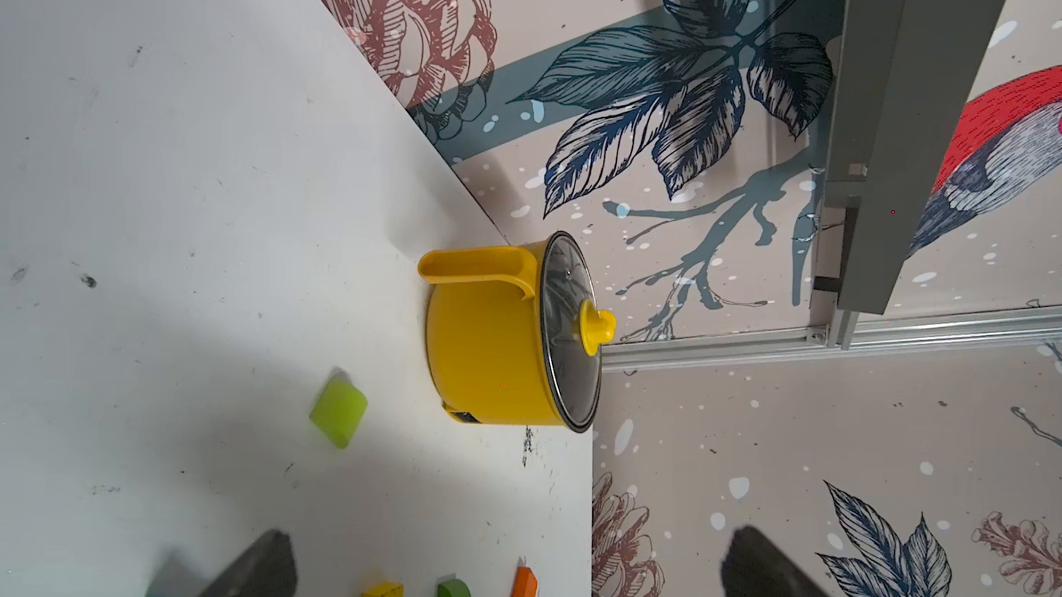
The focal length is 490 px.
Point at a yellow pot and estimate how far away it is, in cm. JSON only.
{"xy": [518, 324], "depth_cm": 39.8}
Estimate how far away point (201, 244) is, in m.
0.271
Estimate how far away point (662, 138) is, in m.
0.538
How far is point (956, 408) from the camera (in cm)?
72.5
